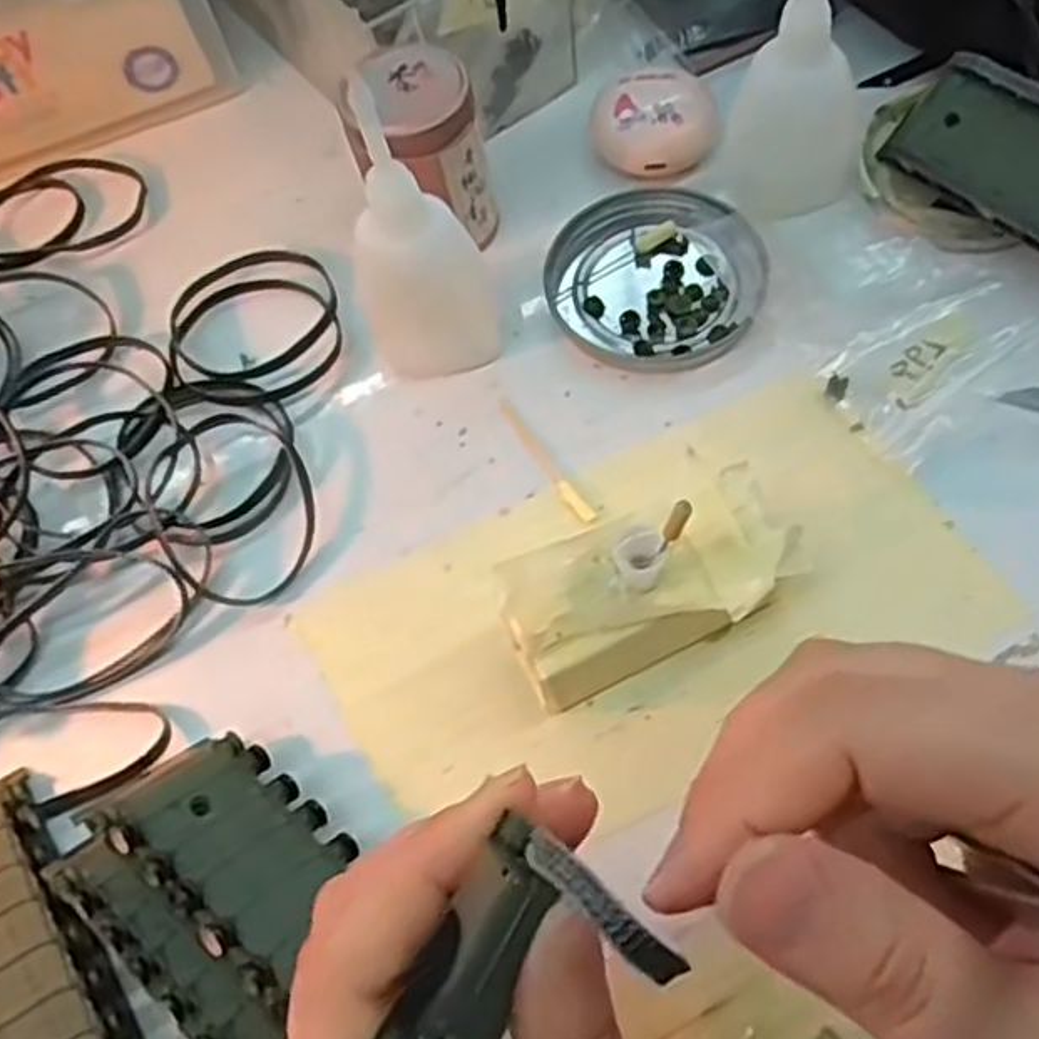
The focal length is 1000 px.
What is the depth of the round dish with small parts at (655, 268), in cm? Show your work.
Endpoints: (542, 279), (767, 279)
Real size ≈ 8.3 cm
Size in the image = 767 − 542 = 225 px
Distance = focal length × real size ÷ size in the image = 1000 × 8.3 ÷ 225 = 36.9 cm
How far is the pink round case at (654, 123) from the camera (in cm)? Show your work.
Endpoints: (588, 123), (720, 123)
Real size ≈ 5.1 cm
Size in the image = 720 − 588 = 132 px
Distance = focal length × real size ÷ size in the image = 1000 × 5.1 ÷ 132 = 38.6 cm
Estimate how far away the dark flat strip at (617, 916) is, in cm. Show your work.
Endpoints: (529, 838), (675, 979)
Real size ≈ 3.0 cm
Size in the image = √((675 − 529)² + (979 − 838)²) = 203 px
Distance = focal length × real size ÷ size in the image = 1000 × 3.0 ÷ 203 = 14.8 cm
